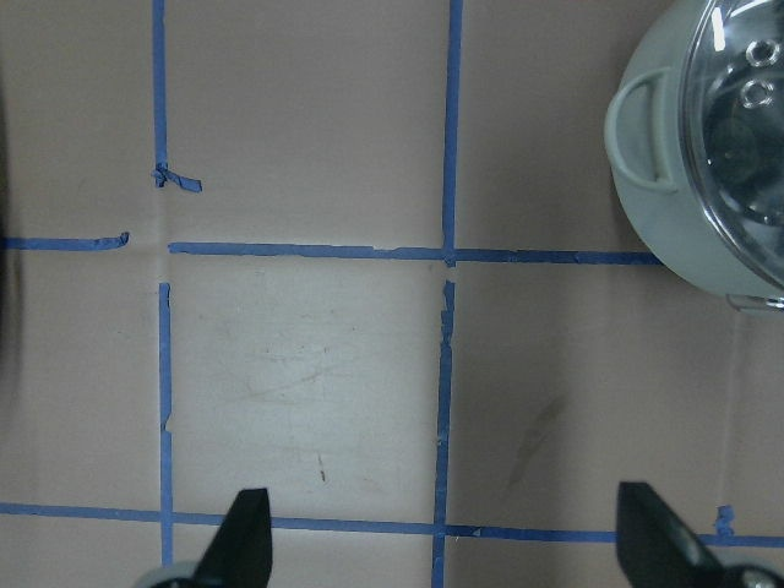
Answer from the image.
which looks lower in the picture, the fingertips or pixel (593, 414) the fingertips
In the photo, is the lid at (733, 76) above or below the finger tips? above
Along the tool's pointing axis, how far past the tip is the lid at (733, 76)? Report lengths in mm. 188 mm
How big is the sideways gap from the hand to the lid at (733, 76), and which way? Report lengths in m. 0.186 m to the right
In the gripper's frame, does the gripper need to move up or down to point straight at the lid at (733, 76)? up
